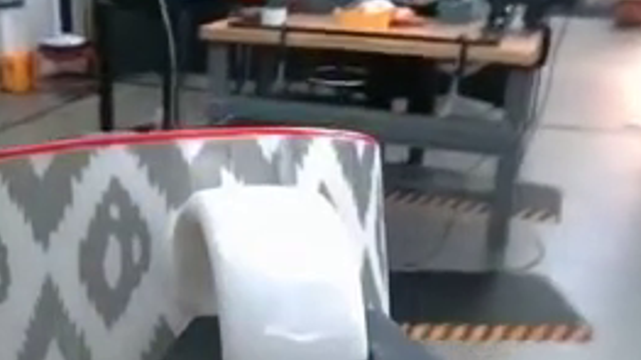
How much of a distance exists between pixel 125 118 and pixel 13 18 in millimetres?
1284

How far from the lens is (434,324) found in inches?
113.51

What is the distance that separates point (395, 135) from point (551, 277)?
92.6cm

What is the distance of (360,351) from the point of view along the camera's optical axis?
92 millimetres

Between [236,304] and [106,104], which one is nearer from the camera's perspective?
[236,304]

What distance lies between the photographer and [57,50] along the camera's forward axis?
573.7cm

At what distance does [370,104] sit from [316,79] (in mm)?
298

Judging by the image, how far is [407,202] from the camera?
13.243 feet

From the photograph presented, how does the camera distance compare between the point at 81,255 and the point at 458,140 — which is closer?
the point at 81,255

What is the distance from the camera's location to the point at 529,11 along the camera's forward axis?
3.999 meters

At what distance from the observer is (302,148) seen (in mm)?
116

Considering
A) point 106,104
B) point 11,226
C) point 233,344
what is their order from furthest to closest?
point 106,104
point 11,226
point 233,344

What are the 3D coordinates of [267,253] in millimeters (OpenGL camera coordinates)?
(-6, -9, -92)

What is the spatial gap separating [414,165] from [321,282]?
4.465 m

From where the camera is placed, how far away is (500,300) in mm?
3107

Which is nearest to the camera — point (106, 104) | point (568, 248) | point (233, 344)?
point (233, 344)

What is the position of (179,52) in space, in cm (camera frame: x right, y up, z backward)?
(-81.1, 72.6, -451.1)

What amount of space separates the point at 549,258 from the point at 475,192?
814 mm

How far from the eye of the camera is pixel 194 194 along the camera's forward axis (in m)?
0.105

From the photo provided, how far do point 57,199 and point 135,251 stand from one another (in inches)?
0.54

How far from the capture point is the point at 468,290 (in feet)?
10.366

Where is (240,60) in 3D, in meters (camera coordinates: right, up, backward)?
(-0.417, 0.611, -4.084)
